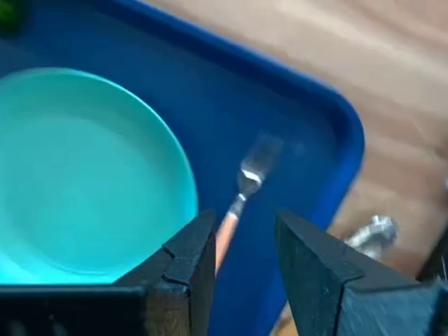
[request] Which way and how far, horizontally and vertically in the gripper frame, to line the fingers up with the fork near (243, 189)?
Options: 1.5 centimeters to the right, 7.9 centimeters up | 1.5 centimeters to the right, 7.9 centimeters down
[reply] 1.5 centimeters to the right, 7.9 centimeters down
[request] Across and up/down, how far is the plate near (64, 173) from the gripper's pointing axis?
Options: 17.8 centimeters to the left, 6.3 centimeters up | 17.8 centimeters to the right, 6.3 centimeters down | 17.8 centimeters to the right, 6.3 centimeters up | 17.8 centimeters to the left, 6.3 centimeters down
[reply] 17.8 centimeters to the left, 6.3 centimeters down
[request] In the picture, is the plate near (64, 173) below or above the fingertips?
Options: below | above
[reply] above
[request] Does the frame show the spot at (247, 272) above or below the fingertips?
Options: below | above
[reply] below
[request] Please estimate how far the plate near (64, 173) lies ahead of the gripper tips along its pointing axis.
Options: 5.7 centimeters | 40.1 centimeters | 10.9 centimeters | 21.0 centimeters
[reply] 21.0 centimeters
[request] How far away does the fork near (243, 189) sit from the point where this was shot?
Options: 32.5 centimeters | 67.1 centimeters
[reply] 32.5 centimeters
